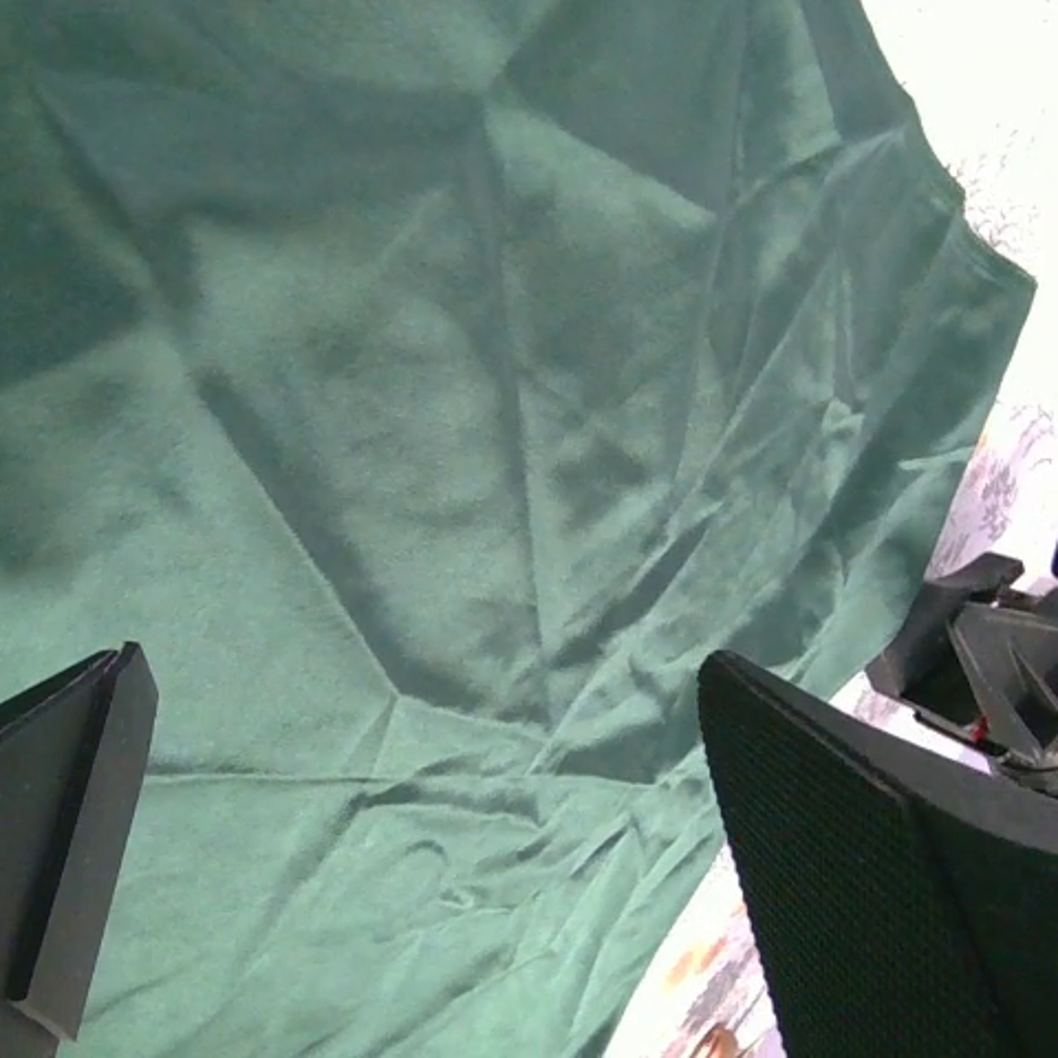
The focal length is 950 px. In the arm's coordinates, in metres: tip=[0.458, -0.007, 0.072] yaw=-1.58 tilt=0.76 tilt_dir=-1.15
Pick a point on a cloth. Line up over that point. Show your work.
Cloth: pixel (404, 380)
Spot straight below the gripper: (229, 513)
Gap right in the image ≈ 0.043 m
Gap up in the image ≈ 0.016 m
Image right, in the arm's axes = (cos(yaw), sin(yaw)) = (cos(-1.58), sin(-1.58)) = (-0.009, -1.000)
Image up, in the arm's axes = (-sin(yaw), cos(yaw)) = (1.000, -0.009)
Move = gap right · image right + gap up · image up = 0.043 · (-0.009, -1.000) + 0.016 · (1.000, -0.009) = (0.016, -0.043) m
Target = tip + move = (0.458, -0.007) + (0.016, -0.043) = (0.474, -0.050) m
Length of the move = √(0.016² + (-0.043)²) = 0.046 m
Lined up already (within 0.02 m)? 0.046 ≥ 0.02, so no
